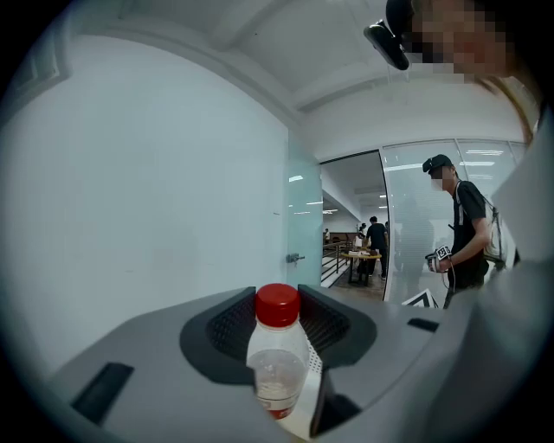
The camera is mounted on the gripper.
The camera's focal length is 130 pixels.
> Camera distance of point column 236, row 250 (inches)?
33.6 inches
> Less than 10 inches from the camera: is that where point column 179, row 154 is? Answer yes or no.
No
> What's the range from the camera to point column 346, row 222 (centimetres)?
383.1 centimetres
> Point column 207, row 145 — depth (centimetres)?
69.1 centimetres
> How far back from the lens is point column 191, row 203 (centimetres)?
64.0 centimetres
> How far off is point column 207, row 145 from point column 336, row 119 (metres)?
2.058 metres
